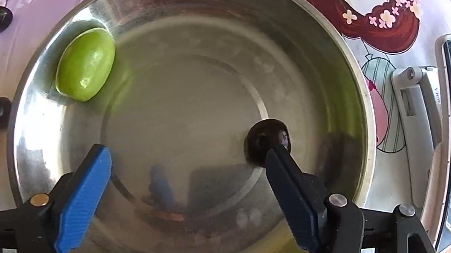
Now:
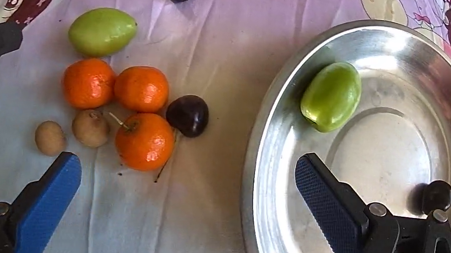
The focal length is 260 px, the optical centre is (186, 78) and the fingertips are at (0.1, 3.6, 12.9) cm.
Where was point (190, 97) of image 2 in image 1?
out of view
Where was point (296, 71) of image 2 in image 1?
[44, 55]
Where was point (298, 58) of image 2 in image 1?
[45, 44]
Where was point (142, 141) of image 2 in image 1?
out of view
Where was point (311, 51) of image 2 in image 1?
[57, 33]
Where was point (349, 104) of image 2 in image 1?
[93, 67]
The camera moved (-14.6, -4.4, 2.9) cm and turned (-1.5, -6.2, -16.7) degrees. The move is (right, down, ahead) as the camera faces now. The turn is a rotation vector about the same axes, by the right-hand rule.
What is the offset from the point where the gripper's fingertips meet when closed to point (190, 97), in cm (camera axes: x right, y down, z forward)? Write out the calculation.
Match in image 1: out of view, so can't triangulate
Estimated depth ≈ 17.1 cm
Right of the camera = (x − centre x) × depth / focal length = (190 − 186) × 17.1 / 260 = 0.3 cm
Down from the camera = (y − centre y) × depth / focal length = (97 − 78) × 17.1 / 260 = 1.2 cm
Offset = (right, down, depth) − fingertips = (0.3, 1.2, 17.1) − (0.1, 3.6, 12.9) = (0.2, -2.4, 4.2) cm
Between the fingers? no
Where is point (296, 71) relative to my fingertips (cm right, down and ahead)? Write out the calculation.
Match in image 1: (44, 55)
Lens distortion: too large to triangulate
Estimated depth ≈ 15.3 cm
Right of the camera ≈ 7.0 cm
Down from the camera ≈ -0.4 cm
Offset = (right, down, depth) − fingertips = (7.0, -0.4, 15.3) − (0.1, 3.6, 12.9) = (6.9, -4.0, 2.4) cm
Between the fingers? no
